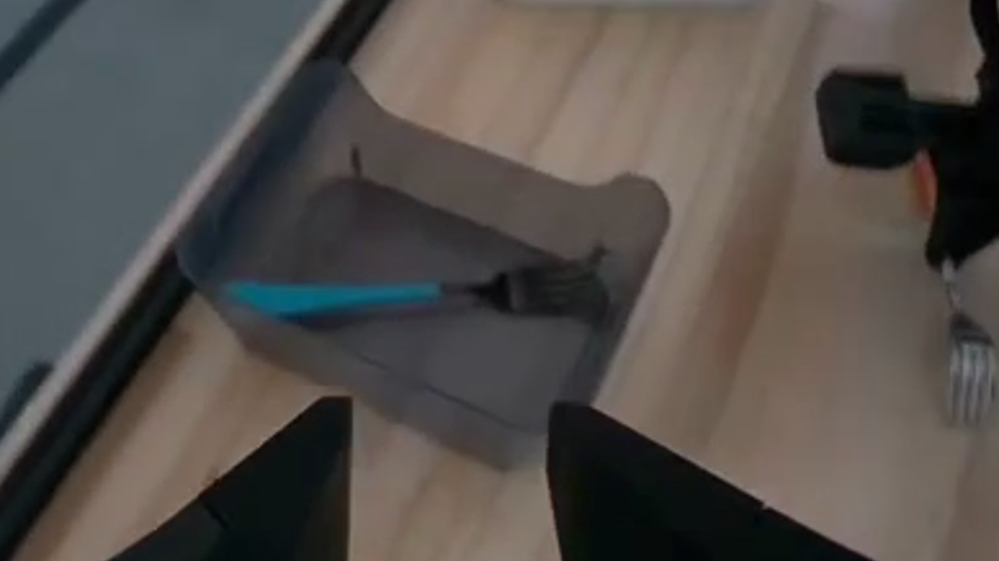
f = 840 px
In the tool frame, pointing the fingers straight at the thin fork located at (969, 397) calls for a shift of 27.6 centimeters right and 12.9 centimeters down.
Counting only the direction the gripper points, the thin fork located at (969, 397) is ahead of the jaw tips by 27.2 centimeters.
